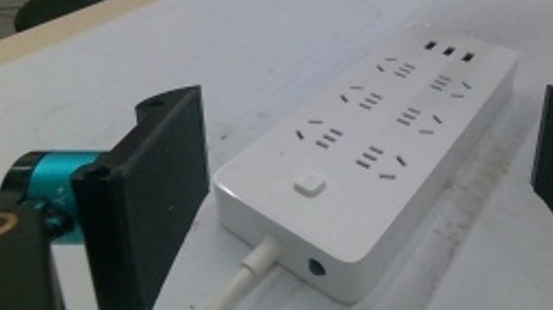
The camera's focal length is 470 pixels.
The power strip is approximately 3.5 inches in width.
